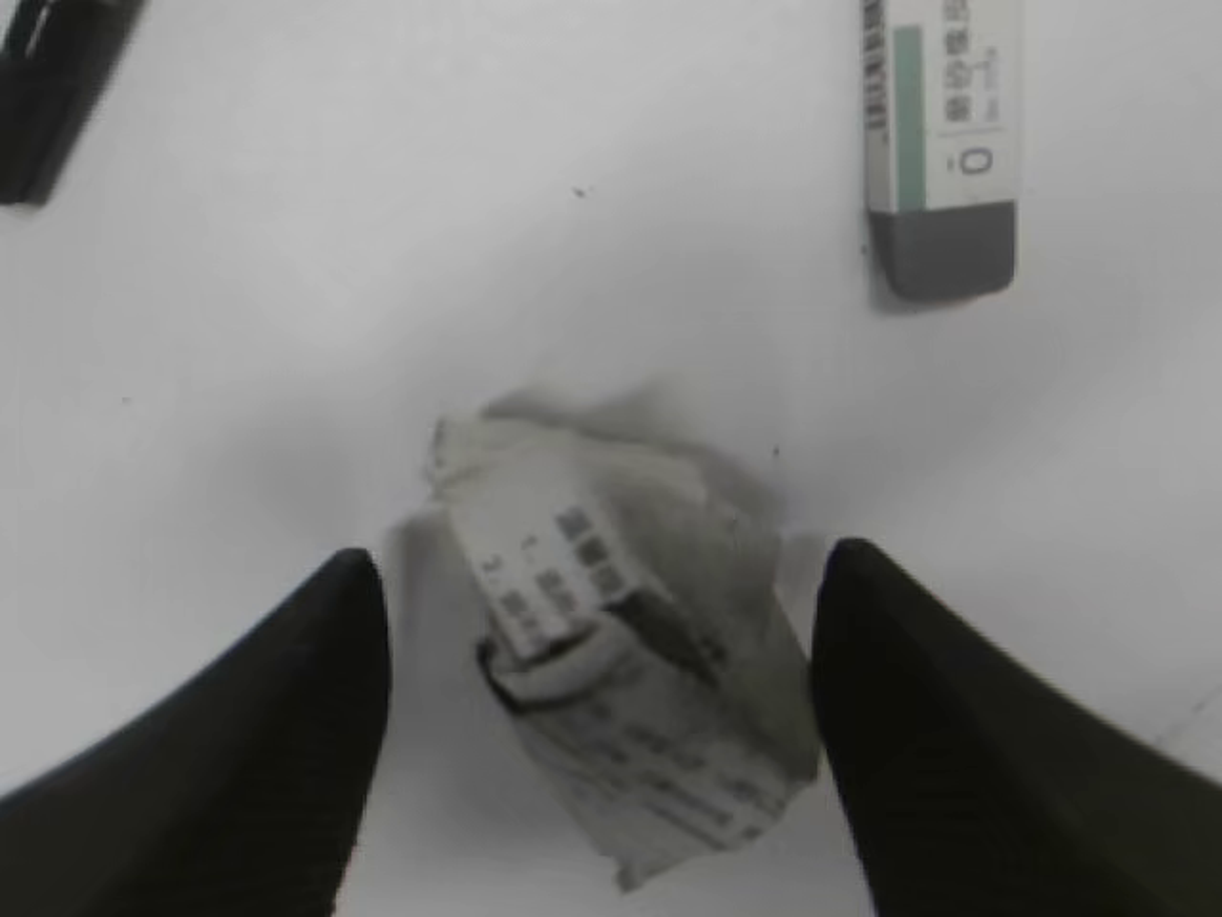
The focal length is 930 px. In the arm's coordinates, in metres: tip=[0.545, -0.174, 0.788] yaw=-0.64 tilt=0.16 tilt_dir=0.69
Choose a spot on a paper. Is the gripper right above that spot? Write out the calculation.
Paper: pixel (621, 660)
Where the gripper would land: (606, 620)
Error right in the picture ≈ 0.001 m
Error up in the picture ≈ 0.002 m
Picture right, in the arm's axes = (cos(yaw), sin(yaw)) = (cos(-0.64), sin(-0.64)) = (0.802, -0.597)
Picture up, in the arm's axes = (-sin(yaw), cos(yaw)) = (0.597, 0.802)
Move = error right × picture right + error up × picture up = 0.001 × (0.802, -0.597) + 0.002 × (0.597, 0.802) = (0.002, 0.001) m
Goal = tip + move = (0.545, -0.174) + (0.002, 0.001) = (0.547, -0.173) m
Distance to move = √(0.002² + 0.001²) = 0.002 m
Lined up (within 0.02 m)? 0.002 < 0.02, so yes
